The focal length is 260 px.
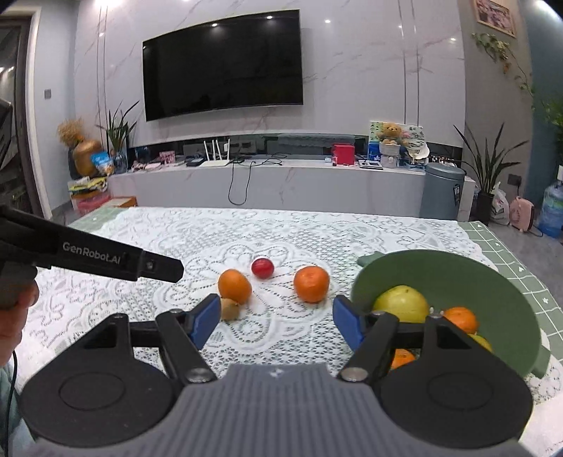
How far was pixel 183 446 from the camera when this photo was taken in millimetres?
31

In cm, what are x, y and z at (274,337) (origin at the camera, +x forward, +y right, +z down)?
(28.0, -0.3, 11.2)

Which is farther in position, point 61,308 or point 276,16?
point 276,16

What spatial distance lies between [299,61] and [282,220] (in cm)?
138.9

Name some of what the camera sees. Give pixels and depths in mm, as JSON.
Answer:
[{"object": "large yellow-green fruit", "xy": [404, 304], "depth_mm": 230}]

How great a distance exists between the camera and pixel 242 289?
1.035 ft

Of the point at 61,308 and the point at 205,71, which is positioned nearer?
the point at 61,308

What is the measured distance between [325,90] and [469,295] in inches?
66.64

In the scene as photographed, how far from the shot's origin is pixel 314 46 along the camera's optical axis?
4.698 ft

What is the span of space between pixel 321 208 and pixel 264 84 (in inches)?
35.90

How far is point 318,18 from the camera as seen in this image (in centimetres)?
132.5

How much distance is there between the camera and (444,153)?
1583 millimetres

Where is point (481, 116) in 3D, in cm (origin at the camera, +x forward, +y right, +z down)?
(137.2, 151.8, -89.4)

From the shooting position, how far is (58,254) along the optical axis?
88 millimetres

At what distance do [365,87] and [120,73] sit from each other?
2024mm

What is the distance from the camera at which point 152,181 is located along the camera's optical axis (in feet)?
5.925

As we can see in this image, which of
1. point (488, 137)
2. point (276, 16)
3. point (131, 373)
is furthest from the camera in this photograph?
point (488, 137)

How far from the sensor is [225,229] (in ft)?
1.787
